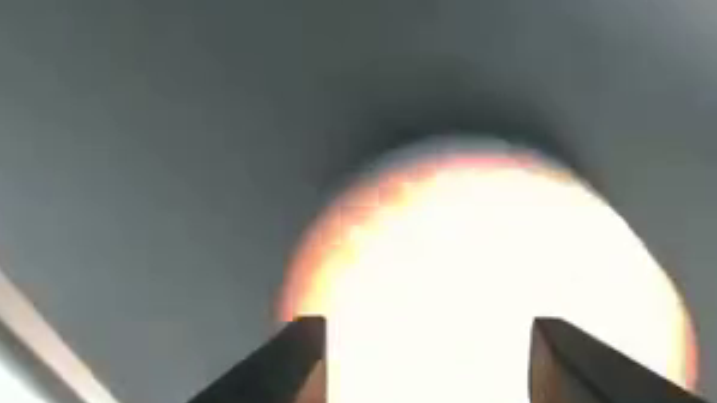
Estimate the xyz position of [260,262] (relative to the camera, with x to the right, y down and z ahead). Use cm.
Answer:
(-3.8, 2.4, 29.8)

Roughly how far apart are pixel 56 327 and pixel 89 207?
0.190ft

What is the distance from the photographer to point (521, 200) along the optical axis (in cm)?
24.4

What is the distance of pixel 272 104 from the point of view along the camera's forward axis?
276mm

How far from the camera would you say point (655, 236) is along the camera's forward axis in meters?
0.252

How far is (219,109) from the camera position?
0.921 feet

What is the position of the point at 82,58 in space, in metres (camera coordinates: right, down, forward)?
(-0.100, -0.051, 0.280)

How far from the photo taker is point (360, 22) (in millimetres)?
263

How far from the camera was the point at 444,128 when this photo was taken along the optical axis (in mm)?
271

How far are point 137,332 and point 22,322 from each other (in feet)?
0.165

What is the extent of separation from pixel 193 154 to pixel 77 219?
0.056 meters

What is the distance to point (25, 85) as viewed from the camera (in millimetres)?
286

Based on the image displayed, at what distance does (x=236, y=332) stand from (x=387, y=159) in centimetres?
9.5

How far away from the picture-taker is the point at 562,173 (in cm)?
25.2
